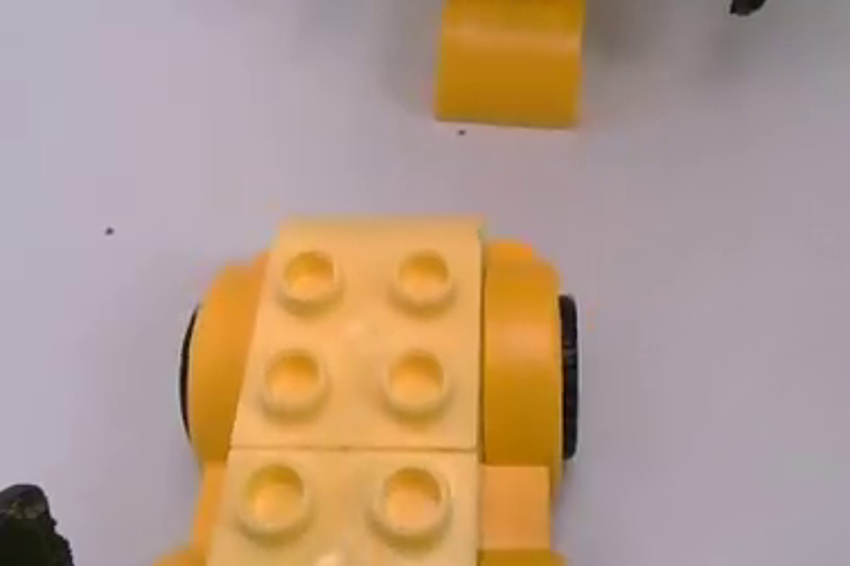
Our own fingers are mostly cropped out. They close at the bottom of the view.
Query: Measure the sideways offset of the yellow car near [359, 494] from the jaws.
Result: 1.5 centimeters to the left
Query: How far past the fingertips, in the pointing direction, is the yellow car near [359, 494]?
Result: 1.2 centimeters
